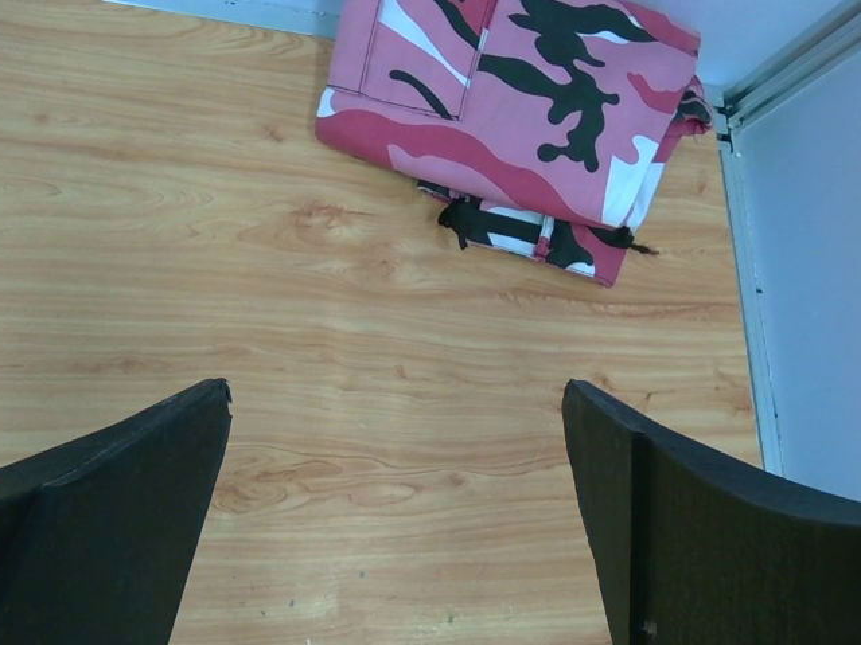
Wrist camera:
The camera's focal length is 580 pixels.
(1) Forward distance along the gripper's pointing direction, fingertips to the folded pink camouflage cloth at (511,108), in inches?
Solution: 11.2
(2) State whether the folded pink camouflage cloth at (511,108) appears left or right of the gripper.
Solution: right
